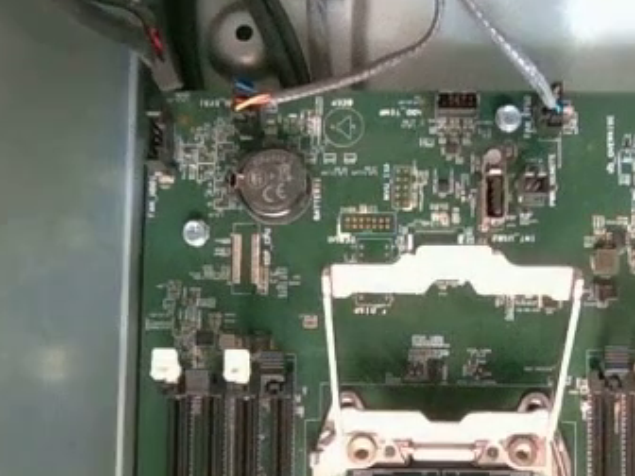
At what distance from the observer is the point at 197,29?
26.4 cm

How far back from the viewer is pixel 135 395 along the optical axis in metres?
0.228

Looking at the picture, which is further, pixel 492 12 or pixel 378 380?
pixel 492 12

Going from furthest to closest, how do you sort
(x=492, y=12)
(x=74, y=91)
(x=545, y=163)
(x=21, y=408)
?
(x=492, y=12)
(x=545, y=163)
(x=74, y=91)
(x=21, y=408)

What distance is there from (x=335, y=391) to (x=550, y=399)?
6.6 centimetres

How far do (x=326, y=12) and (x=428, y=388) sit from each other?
0.425 ft

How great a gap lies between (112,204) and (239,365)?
0.193 ft

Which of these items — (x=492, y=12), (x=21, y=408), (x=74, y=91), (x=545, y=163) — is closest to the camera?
(x=21, y=408)

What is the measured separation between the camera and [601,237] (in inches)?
8.57

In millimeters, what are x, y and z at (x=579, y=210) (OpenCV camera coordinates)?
(79, -8, 220)

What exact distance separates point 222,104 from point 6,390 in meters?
0.113

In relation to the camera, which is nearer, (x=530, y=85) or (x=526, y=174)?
(x=526, y=174)

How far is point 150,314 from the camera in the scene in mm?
232

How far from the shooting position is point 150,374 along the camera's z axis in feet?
0.745

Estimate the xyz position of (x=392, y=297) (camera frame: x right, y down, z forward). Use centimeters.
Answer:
(2.2, 1.8, 22.2)

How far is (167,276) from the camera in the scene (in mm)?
233

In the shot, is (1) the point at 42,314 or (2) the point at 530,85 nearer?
(1) the point at 42,314

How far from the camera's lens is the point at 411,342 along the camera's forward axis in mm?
219

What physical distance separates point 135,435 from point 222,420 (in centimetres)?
2.9

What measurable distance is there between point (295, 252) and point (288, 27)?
77mm

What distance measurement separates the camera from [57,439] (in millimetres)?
183

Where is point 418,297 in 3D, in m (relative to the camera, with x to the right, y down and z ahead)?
(0.030, 0.018, 0.221)

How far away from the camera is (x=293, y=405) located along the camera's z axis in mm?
219
